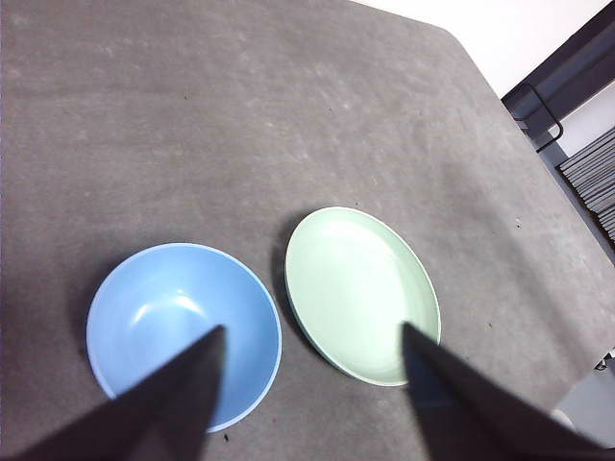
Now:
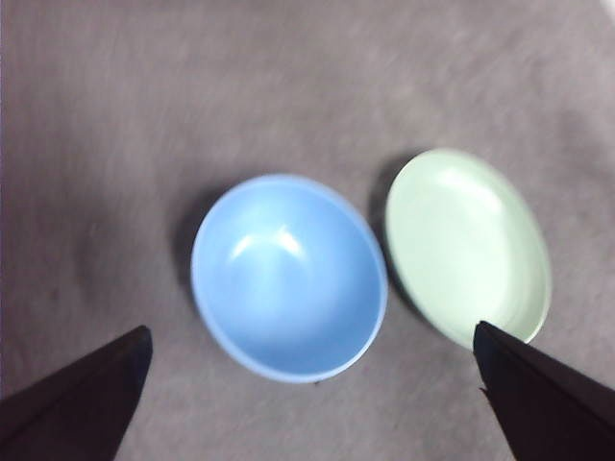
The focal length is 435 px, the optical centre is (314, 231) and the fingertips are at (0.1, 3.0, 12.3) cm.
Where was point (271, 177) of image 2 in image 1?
[170, 244]
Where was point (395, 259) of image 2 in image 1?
[296, 310]
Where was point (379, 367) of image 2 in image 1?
[287, 416]
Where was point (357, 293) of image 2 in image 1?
[257, 344]
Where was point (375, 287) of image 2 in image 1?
[273, 336]
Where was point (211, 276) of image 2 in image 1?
[110, 345]
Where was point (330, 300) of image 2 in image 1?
[230, 353]
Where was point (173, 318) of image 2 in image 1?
[75, 390]
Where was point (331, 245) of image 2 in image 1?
[231, 302]
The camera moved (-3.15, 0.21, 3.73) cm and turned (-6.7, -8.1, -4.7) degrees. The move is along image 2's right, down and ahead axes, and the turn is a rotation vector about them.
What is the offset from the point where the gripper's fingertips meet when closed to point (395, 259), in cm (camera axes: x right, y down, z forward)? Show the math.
Same point in image 1: (296, 310)
Lens distortion: small
Without the rotation = (296, 310) rotated by (6.7, 8.1, 4.7) degrees = (353, 259)
Parallax in x = 353 − 395 = -42 px
Pixels from centre = 353 − 314 = 39 px
Depth = (focal length × move right − pixels from centre × move ahead) ÷ parallax = (435 × (-3.15) − 39 × 3.73) ÷ (-42) = (-1370.25 − 145.47) ÷ (-42) = -1515.72 ÷ (-42) = 36.1 cm
Right of the camera = (x − centre x) × depth ÷ focal length = (395 − 314) × 36.1 ÷ 435 = 6.7 cm
Down from the camera = (y − centre y) × depth ÷ focal length = (259 − 231) × 36.1 ÷ 435 = 2.3 cm
Offset = (right, down, depth) − fingertips = (6.7, 2.3, 36.1) − (0.1, 3.0, 12.3) = (6.6, -0.7, 23.8) cm
Between the fingers? no
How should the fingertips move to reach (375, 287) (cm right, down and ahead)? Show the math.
Same point in image 1: (273, 336)
Lens distortion: small
Without the rotation = (273, 336) rotated by (6.7, 8.1, 4.7) degrees = (329, 282)
Parallax in x = 329 − 375 = -46 px
Pixels from centre = 329 − 314 = 15 px
Depth = (focal length × move right − pixels from centre × move ahead) ÷ parallax = (435 × (-3.15) − 15 × 3.73) ÷ (-46) = (-1370.25 − 55.95) ÷ (-46) = -1426.2 ÷ (-46) = 31.0 cm
Right of the camera = (x − centre x) × depth ÷ focal length = (375 − 314) × 31.0 ÷ 435 = 4.3 cm
Down from the camera = (y − centre y) × depth ÷ focal length = (287 − 231) × 31.0 ÷ 435 = 4.0 cm
Offset = (right, down, depth) − fingertips = (4.3, 4.0, 31.0) − (0.1, 3.0, 12.3) = (4.2, 1.0, 18.7) cm
Between the fingers? no
